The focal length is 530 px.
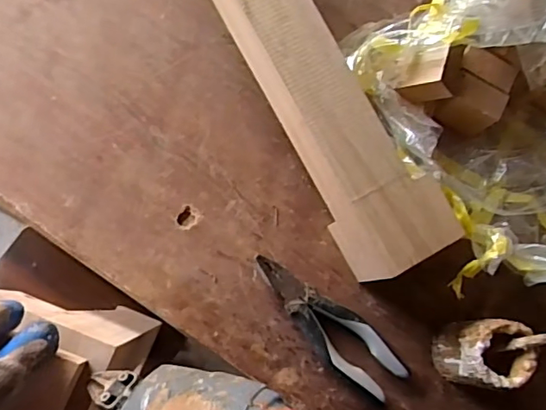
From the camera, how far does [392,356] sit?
0.540 metres

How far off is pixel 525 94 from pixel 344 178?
0.254 m

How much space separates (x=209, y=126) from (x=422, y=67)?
0.760 feet

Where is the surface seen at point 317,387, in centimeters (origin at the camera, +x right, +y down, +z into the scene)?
(4.7, 19.1, 54.0)

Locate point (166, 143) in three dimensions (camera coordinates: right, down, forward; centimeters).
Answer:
(-11.4, -6.4, 57.1)

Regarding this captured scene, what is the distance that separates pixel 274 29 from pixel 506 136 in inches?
12.17

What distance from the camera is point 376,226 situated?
0.487m

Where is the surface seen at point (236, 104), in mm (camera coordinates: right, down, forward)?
(-40, -109, 594)

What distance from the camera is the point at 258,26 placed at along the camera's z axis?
1.644 feet

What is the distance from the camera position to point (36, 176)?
53.4cm

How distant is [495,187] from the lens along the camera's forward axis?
0.599 m

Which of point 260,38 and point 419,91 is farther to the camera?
point 419,91

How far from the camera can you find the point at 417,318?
0.576 m

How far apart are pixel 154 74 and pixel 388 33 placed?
0.819 ft

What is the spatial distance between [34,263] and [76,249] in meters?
0.521

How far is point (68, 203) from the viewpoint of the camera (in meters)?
0.533

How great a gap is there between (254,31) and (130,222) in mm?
222

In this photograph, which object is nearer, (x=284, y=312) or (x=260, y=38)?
(x=260, y=38)

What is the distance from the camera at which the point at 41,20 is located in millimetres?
573

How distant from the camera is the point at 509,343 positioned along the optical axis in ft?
1.657

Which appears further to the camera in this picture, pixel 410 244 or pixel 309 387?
pixel 309 387
